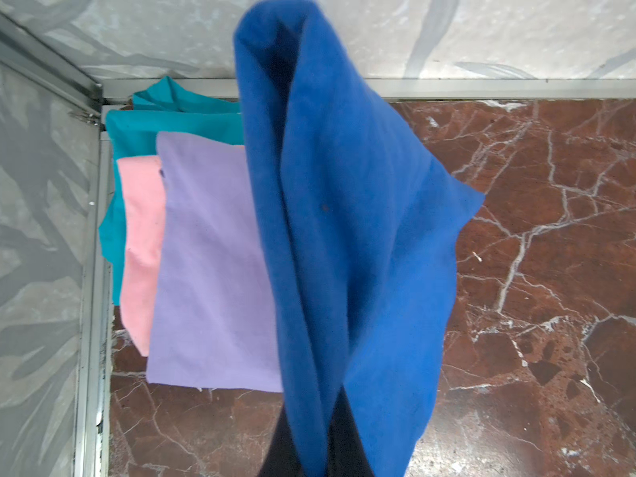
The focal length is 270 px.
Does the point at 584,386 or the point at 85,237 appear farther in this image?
the point at 85,237

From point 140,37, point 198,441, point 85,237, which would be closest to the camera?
point 140,37

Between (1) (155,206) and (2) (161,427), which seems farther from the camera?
(2) (161,427)

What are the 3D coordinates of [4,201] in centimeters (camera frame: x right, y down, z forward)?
(-31.0, -3.5, 26.4)

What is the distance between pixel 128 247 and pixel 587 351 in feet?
1.546

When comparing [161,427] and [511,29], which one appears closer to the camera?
[511,29]

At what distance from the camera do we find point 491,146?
0.941ft

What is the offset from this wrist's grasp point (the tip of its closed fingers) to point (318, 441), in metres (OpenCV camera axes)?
(0.001, -0.005, -0.030)

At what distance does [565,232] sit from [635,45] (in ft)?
0.587

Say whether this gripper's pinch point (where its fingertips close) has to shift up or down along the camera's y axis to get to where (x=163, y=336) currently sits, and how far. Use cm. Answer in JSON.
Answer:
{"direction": "down", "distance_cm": 2.6}

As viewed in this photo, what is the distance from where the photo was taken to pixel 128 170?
234mm

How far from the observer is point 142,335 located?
24.8 cm

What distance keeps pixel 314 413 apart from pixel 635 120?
431 millimetres

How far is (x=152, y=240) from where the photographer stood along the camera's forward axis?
253mm

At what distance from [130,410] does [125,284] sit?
14.4 centimetres

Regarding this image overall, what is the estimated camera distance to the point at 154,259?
25.5cm

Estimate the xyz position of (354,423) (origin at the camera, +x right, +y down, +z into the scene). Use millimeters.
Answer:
(10, 46, 71)

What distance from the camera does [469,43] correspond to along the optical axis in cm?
26.2

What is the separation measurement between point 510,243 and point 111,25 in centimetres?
44.0

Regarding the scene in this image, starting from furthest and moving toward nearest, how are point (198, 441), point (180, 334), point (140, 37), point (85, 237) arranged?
point (85, 237) → point (198, 441) → point (140, 37) → point (180, 334)

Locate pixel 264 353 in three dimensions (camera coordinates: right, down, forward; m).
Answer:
(-0.045, 0.091, 0.226)

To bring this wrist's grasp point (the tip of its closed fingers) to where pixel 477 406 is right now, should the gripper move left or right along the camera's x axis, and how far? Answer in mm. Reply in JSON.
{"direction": "right", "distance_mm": 166}

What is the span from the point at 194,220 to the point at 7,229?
0.215 meters

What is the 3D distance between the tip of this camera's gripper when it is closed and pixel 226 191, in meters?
0.158

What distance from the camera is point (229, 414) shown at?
0.943 feet

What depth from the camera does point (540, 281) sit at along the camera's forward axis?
0.919 ft

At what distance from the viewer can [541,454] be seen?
27.4cm
